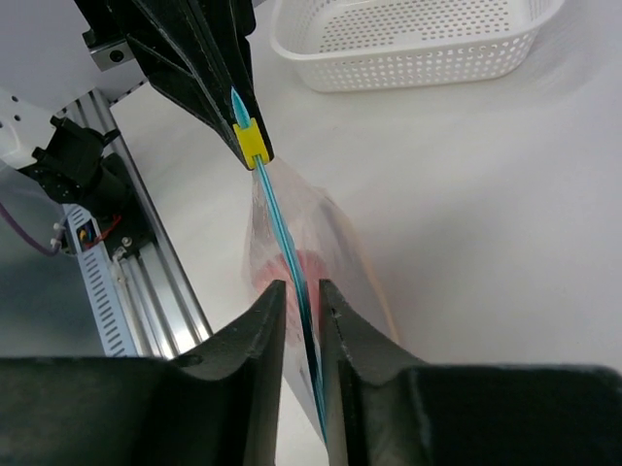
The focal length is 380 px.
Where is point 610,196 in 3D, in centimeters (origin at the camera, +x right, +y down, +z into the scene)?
(30.6, -4.1, 38.4)

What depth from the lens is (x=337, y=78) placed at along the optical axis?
1.673ft

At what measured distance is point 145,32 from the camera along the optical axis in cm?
16.1

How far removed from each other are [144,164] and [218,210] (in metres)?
0.179

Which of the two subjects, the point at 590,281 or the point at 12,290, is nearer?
the point at 590,281

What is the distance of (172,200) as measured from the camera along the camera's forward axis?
55.2 centimetres

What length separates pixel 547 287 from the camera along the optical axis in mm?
365

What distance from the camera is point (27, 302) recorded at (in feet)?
1.793

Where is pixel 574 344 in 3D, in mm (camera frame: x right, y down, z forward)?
(238, 97, 339)

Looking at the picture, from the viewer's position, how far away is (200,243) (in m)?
0.506

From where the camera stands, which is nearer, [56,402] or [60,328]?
[56,402]

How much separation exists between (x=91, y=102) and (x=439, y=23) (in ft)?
2.065

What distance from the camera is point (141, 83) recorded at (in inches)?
29.09

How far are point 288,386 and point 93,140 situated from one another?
38.7 cm

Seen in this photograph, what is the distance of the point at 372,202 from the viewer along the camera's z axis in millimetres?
459

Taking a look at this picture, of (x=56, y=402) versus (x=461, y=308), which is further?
(x=461, y=308)

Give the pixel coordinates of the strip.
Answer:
(302, 282)

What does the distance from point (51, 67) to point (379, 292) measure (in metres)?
0.702
